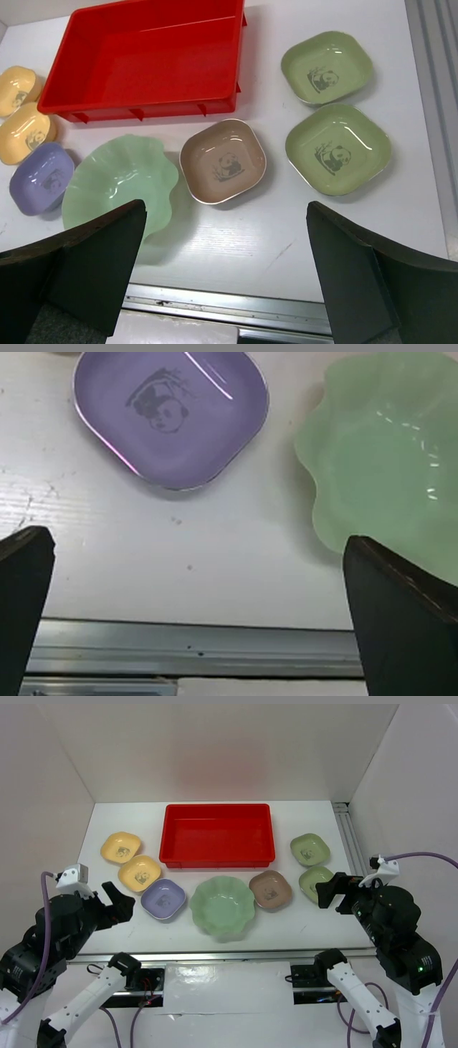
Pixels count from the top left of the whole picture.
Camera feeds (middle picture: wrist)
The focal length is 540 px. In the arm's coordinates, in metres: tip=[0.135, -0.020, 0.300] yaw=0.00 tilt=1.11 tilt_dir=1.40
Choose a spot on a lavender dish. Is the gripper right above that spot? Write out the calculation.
Lavender dish: pixel (172, 391)
Spot straight below the gripper: (91, 570)
Offset right in the picture ≈ 0.061 m
Offset up in the picture ≈ 0.154 m
Picture right, in the arm's axes = (cos(yaw), sin(yaw)) = (cos(0.00), sin(0.00)) = (1.000, 0.000)
Picture up, in the arm's axes = (-sin(yaw), cos(yaw)) = (0.000, 1.000)
Move = offset right × picture right + offset up × picture up = 0.061 × (1.000, 0.000) + 0.154 × (0.000, 1.000) = (0.061, 0.154) m
New position = tip + move = (0.135, -0.020) + (0.061, 0.154) = (0.196, 0.134) m
Length of the move = √(0.061² + 0.154²) = 0.166 m
Lined up (within 0.02 m)? 0.166 ≥ 0.02, so no
